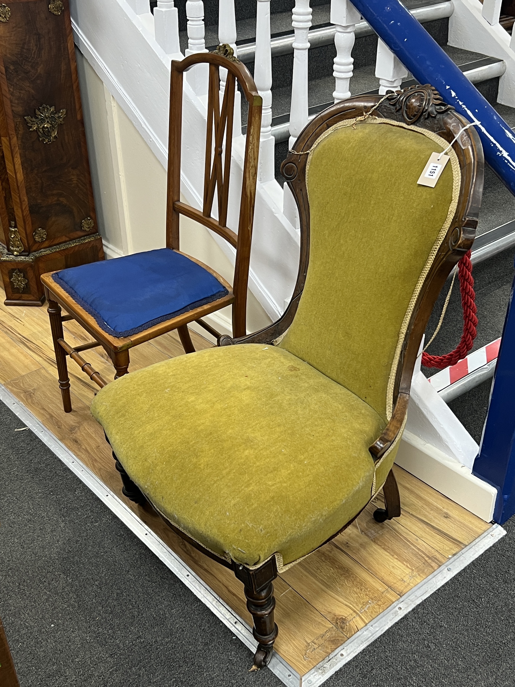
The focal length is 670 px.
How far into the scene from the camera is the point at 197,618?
5.14 feet

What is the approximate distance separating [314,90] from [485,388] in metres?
1.20

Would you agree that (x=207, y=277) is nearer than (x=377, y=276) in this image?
No

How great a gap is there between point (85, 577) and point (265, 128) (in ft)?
4.29

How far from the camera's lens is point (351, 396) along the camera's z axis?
155 cm

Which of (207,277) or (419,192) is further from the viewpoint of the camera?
(207,277)

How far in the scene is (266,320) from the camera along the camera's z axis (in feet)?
7.53

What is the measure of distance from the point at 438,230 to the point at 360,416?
43 cm

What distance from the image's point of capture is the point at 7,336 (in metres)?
2.62

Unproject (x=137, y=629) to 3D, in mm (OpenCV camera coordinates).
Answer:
(-275, 657, 1540)

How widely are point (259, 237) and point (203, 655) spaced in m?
1.20

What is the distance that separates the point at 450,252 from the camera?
131cm

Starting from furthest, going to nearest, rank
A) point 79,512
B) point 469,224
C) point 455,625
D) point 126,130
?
point 126,130, point 79,512, point 455,625, point 469,224

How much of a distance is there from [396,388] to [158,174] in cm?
137

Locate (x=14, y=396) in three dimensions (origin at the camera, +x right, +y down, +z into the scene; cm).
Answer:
(-83, 18, 229)

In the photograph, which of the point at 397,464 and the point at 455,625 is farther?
the point at 397,464

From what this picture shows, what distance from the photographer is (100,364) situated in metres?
2.46

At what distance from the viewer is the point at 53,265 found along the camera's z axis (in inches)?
110

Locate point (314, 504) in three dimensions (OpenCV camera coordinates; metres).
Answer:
(0.11, 0.31, 1.28)

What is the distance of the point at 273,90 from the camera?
242 centimetres

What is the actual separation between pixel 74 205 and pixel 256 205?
104cm

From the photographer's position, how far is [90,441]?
2.10 meters

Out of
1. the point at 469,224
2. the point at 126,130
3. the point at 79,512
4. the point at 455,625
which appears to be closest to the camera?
the point at 469,224
